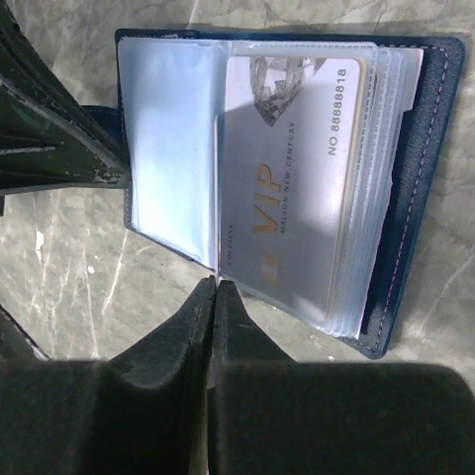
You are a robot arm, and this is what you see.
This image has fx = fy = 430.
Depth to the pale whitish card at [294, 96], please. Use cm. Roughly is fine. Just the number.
14
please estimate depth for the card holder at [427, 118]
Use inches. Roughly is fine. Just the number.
5
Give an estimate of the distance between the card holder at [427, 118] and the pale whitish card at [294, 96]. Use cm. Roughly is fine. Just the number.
4
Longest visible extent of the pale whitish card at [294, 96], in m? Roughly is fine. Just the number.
0.09
